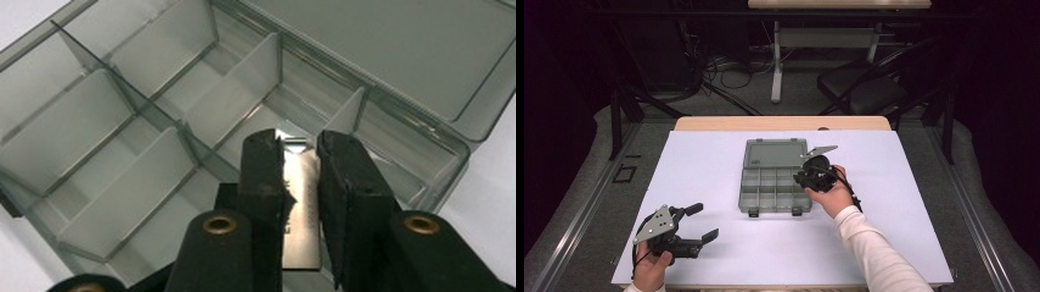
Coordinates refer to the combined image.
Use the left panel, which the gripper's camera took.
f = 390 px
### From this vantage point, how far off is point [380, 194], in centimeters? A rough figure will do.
7 centimeters

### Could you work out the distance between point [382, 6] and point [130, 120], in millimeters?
160 millimeters

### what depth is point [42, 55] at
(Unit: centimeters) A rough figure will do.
20 centimeters

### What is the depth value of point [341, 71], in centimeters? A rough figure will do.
17 centimeters

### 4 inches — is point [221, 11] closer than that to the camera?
no

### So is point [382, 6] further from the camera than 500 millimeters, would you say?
no

